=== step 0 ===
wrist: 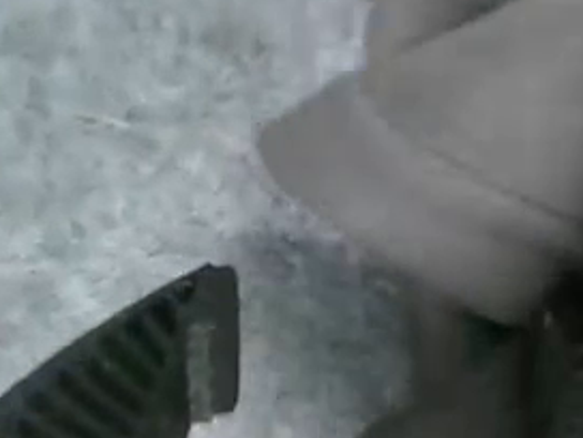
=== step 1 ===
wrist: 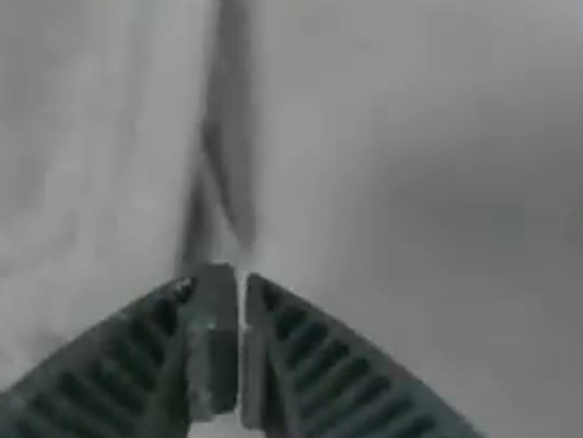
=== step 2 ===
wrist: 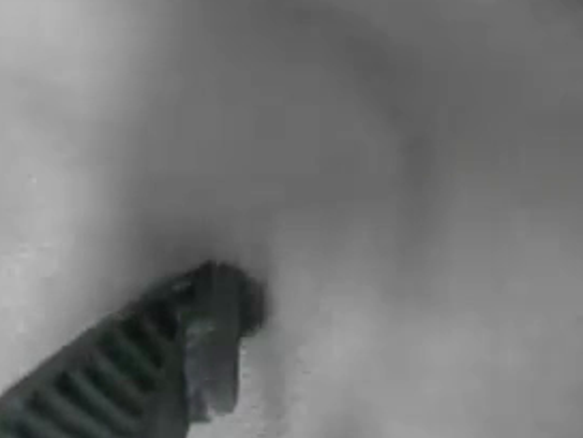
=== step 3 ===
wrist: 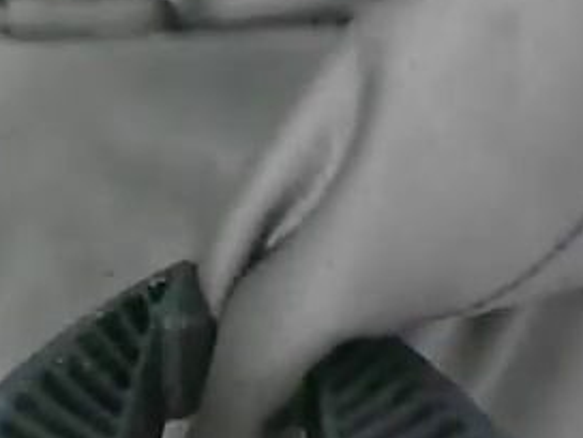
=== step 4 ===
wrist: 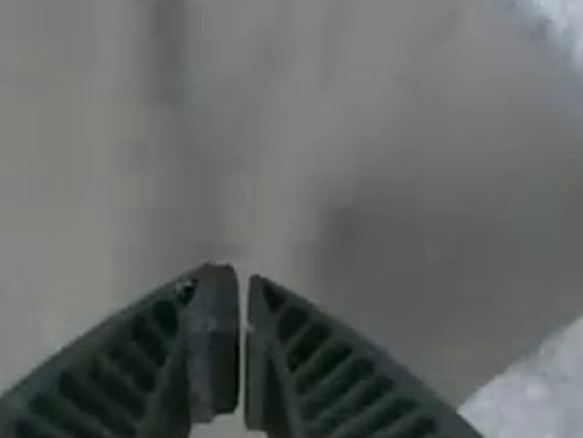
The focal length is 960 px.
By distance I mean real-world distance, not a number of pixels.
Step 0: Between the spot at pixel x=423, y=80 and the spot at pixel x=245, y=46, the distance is 21mm.
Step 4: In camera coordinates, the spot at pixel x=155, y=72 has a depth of 170mm.
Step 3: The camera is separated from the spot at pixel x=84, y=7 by 160mm.
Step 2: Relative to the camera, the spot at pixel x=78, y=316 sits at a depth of 133mm.
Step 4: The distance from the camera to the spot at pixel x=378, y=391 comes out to 110mm.
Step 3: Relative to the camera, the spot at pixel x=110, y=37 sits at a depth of 162mm.
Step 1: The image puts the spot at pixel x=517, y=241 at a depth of 178mm.
